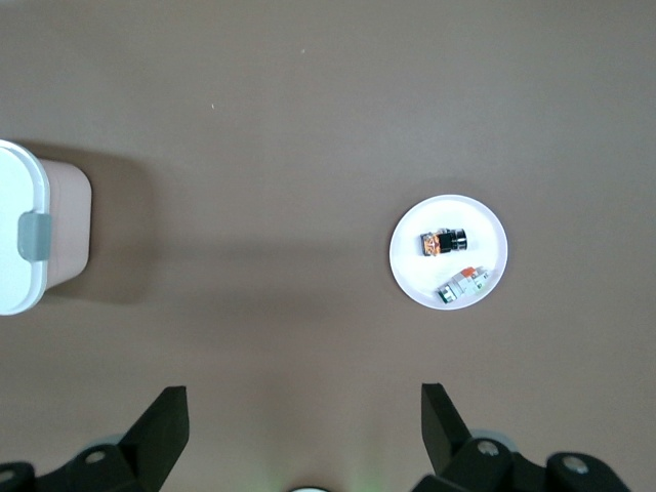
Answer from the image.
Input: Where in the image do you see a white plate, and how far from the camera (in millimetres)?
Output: (461, 285), 625 mm
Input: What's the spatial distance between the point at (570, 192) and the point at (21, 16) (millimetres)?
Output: Roughly 923 mm in a straight line.
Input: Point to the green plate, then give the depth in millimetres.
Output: I can't tell, because I don't see any green plate.
